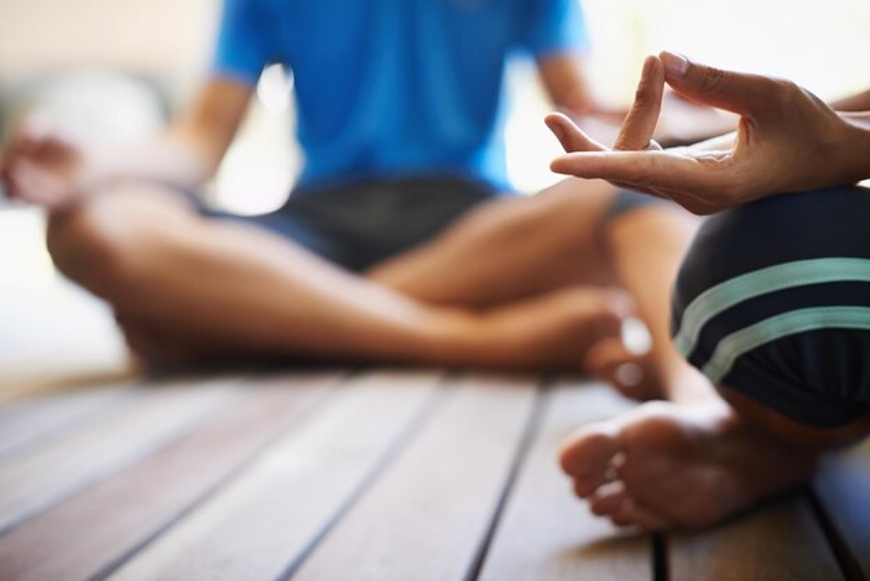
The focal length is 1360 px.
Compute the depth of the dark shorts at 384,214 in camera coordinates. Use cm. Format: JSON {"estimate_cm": 134}
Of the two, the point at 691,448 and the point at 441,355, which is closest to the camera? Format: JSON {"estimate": "point at 691,448"}
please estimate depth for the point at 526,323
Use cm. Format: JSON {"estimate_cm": 122}
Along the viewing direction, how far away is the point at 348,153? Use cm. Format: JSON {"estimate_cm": 142}
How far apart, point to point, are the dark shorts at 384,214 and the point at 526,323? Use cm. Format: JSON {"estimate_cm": 21}
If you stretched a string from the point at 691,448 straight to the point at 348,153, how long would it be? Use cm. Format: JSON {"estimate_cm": 67}
